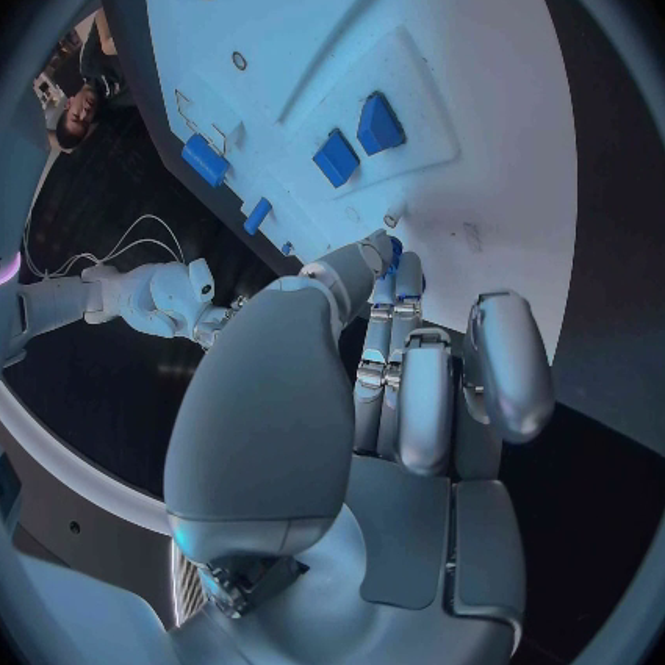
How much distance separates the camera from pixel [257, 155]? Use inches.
About 7.2 inches.
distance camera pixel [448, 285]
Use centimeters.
About 17.0 centimeters.
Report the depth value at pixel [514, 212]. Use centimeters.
About 7.7 centimeters.
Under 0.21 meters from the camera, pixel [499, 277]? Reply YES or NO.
YES.
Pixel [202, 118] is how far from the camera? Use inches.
About 5.5 inches.
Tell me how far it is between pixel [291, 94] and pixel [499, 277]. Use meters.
About 0.164 meters.
